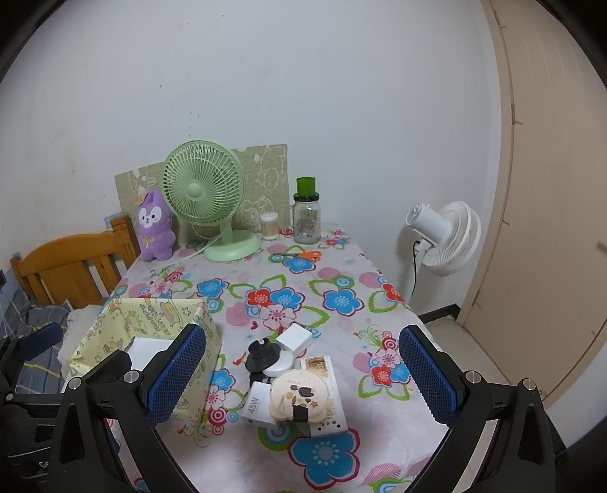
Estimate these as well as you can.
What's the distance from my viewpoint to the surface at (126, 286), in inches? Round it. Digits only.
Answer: 20
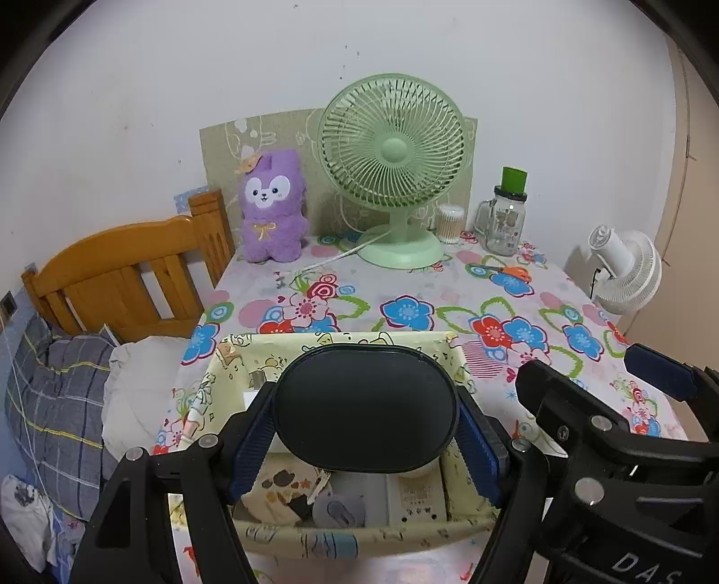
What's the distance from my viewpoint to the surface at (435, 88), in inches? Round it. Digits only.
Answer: 10
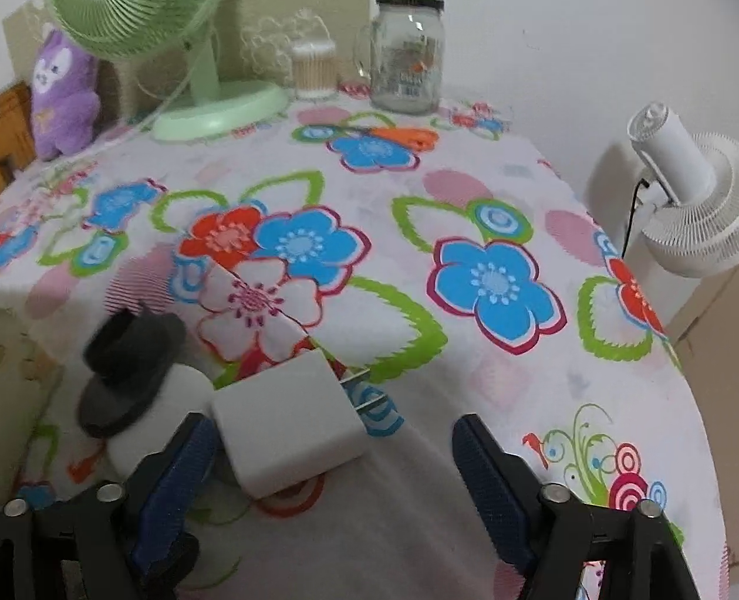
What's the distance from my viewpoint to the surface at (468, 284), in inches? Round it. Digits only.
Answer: 8
